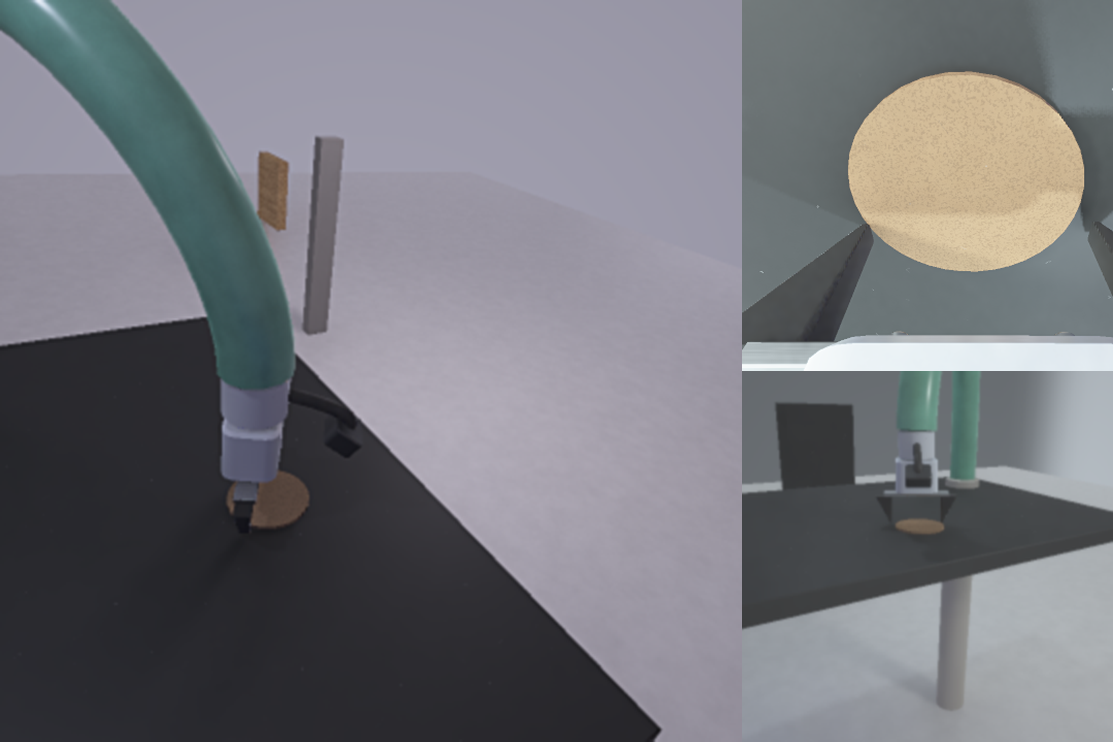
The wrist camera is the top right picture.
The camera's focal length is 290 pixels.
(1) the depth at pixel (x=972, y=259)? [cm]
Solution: Maybe 12.5 centimeters.
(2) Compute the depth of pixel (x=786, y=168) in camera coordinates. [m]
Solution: 0.118 meters or so.
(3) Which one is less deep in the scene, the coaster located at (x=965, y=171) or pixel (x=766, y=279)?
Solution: The coaster located at (x=965, y=171) is in front.
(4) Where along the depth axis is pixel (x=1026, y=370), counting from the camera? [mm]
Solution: Estimated at 46 millimeters.
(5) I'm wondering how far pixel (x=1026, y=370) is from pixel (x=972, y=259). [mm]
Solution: Somewhere around 78 millimeters.
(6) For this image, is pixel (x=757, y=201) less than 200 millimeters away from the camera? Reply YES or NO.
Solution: YES
